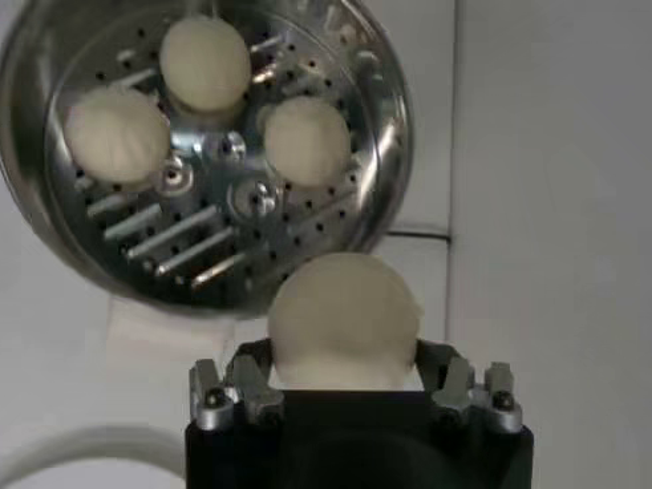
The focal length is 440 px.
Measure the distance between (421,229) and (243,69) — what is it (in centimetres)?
30.5

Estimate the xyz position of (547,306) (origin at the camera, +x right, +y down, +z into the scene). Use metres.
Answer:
(0.194, 0.054, 0.385)

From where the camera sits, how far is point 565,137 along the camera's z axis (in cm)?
40.5

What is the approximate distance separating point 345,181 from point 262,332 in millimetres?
208

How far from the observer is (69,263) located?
273 mm

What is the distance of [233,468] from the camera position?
0.13 meters

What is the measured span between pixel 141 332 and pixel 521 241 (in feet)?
1.15

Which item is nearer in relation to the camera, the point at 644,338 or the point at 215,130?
the point at 644,338

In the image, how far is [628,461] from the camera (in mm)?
287

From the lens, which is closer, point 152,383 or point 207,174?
point 207,174

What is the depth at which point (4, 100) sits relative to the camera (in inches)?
11.49

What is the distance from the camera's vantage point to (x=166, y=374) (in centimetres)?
47.4

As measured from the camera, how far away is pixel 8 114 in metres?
0.29

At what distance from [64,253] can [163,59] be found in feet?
0.61

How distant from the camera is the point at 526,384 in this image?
0.39 meters

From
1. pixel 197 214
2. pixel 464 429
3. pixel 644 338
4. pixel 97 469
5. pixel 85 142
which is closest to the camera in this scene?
pixel 464 429

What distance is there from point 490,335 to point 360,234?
0.20 m

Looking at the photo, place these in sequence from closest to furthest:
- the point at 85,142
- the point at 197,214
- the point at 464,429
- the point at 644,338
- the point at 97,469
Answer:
the point at 464,429
the point at 644,338
the point at 85,142
the point at 197,214
the point at 97,469

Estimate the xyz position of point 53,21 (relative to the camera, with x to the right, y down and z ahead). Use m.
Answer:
(-0.203, -0.165, 0.325)

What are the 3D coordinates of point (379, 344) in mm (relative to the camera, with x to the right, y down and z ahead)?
(26, 50, 220)

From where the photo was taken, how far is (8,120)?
0.29 meters

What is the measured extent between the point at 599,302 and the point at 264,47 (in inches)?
14.16

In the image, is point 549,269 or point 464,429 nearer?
point 464,429
